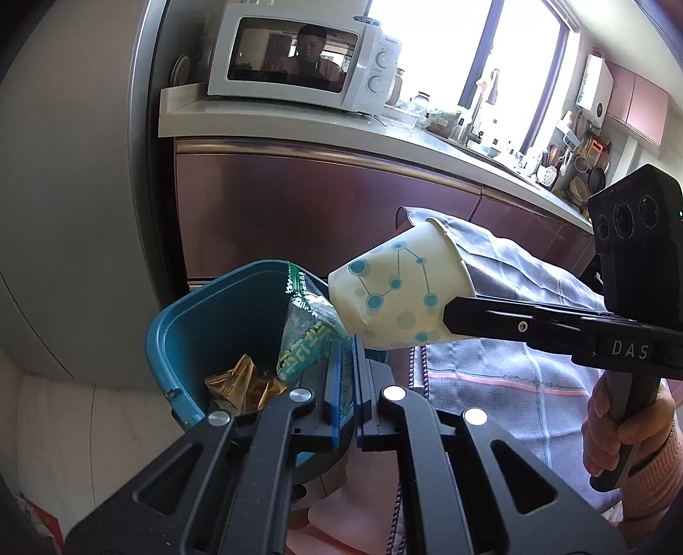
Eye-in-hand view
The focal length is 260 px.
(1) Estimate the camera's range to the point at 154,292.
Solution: 41.4 centimeters or so.
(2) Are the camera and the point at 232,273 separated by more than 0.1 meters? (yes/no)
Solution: yes
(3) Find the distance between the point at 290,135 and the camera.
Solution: I'd estimate 39.6 centimeters.
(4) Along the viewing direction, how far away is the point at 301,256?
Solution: Somewhere near 58.4 centimeters.
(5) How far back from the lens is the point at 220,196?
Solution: About 43.3 centimeters.
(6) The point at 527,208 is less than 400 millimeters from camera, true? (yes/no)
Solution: no
